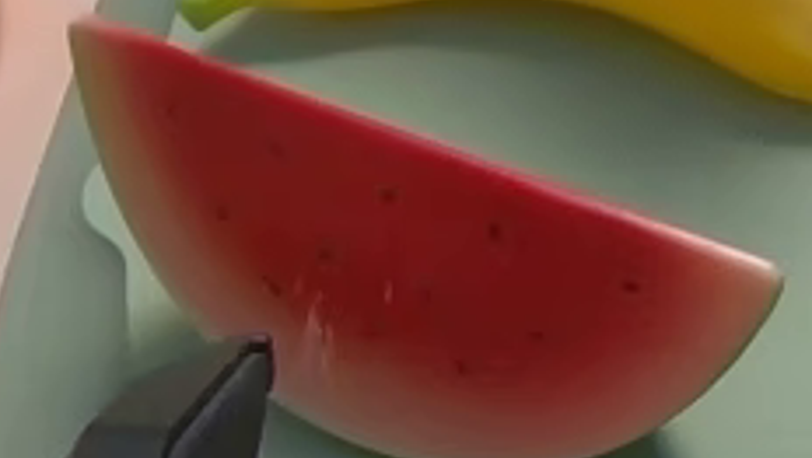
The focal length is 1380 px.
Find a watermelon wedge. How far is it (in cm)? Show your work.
Position in the image: (463, 312)
Opposite edges: (110, 187), (696, 401)
Span in pixels = √((696 − 110)² + (401 − 187)²) = 624 px
Physical span ≈ 10.6 cm
Distance = focal length × physical span ÷ span in pixels = 1380 × 10.6 ÷ 624 = 23.4 cm
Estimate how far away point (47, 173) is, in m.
0.313
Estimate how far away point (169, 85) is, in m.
0.221
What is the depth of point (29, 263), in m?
0.296
